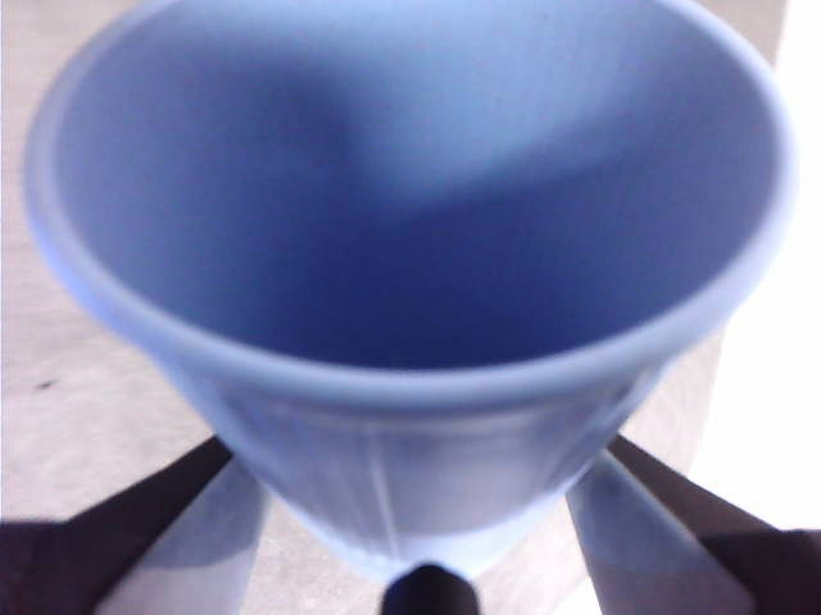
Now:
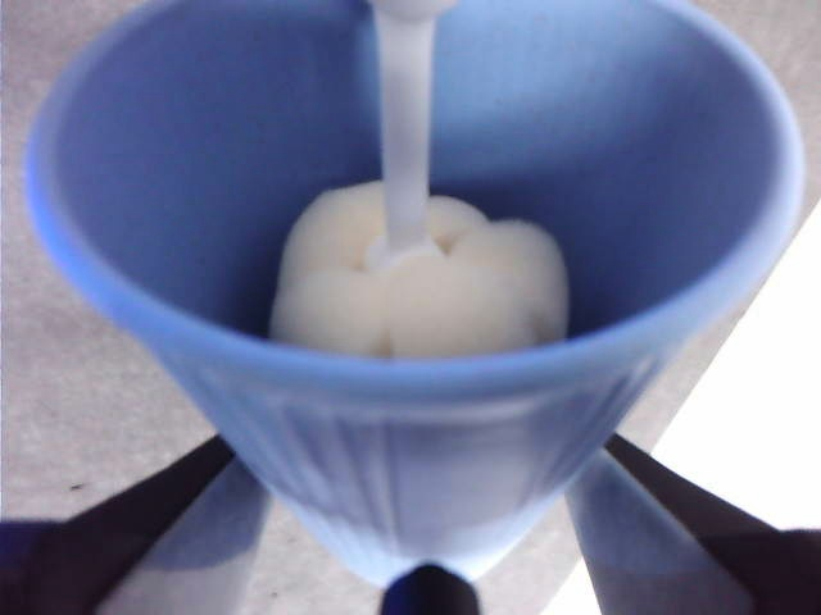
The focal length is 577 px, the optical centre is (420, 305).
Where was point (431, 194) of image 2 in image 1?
out of view
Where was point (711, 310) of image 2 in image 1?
moved
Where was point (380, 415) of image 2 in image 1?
moved
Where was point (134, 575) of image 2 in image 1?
on the gripper
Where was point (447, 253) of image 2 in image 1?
out of view
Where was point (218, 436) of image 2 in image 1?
on the gripper
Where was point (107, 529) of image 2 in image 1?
on the gripper
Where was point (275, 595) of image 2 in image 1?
hidden
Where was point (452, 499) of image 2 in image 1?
moved
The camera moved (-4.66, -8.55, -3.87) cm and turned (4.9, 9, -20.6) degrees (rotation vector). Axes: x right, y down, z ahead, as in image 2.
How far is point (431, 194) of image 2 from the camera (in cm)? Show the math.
In image 1: out of view, so can't triangulate
Depth by eye ≈ 12.3 cm
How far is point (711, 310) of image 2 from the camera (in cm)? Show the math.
In image 1: it moved, so can't triangulate
Depth by eye ≈ 6.0 cm
